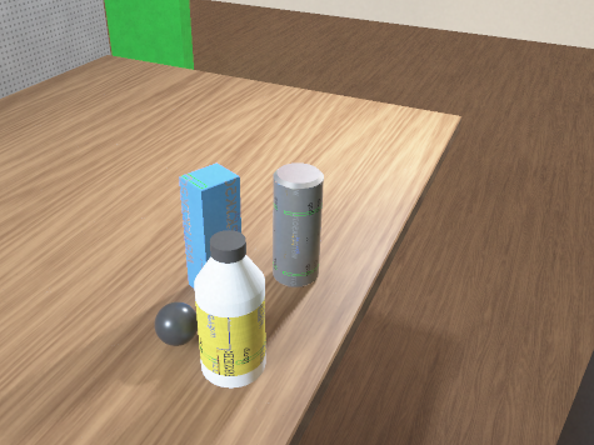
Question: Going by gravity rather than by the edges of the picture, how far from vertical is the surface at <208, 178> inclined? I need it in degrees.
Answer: 90°

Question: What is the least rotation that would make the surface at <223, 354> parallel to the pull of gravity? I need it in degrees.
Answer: 0°

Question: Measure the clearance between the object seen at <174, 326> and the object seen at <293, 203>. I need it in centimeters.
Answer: 11 centimeters

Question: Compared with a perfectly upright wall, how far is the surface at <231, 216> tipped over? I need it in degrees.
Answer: 0°

